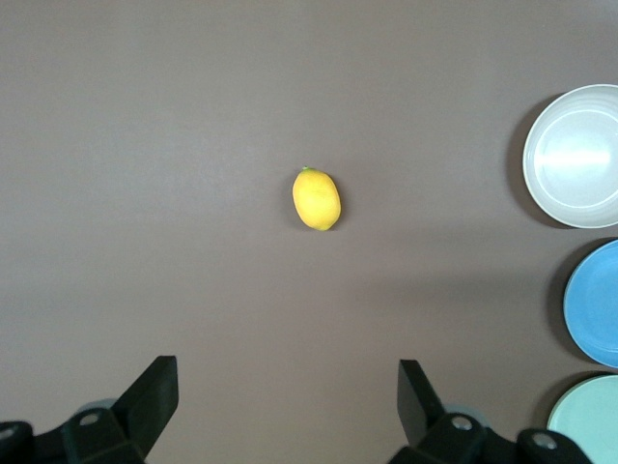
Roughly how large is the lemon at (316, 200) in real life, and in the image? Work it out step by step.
Actual size ~ 9.3 cm
Edge pixels: (305, 166), (326, 229)
Size in pixels = sqrt((326 - 305)**2 + (229 - 166)**2) = 66 px
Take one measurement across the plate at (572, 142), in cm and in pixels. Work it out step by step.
Actual size ~ 18.4 cm
Edge pixels: (570, 92), (570, 224)
Size in pixels = 224 - 92 = 132 px
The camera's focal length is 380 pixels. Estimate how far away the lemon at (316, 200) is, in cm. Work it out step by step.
Distance = focal length * actual size / size in pixels = 380 * 9.3 / 66 = 53.5 cm
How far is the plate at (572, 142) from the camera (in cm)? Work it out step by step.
Distance = focal length * actual size / size in pixels = 380 * 18.4 / 132 = 53.0 cm
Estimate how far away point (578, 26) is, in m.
0.520
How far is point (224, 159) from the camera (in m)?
0.560
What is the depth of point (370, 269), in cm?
57.0
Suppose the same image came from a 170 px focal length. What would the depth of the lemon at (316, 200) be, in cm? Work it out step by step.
Distance = focal length * actual size / size in pixels = 170 * 9.3 / 66 = 24.0 cm
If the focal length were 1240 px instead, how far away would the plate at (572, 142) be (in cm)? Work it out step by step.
Distance = focal length * actual size / size in pixels = 1240 * 18.4 / 132 = 172.8 cm
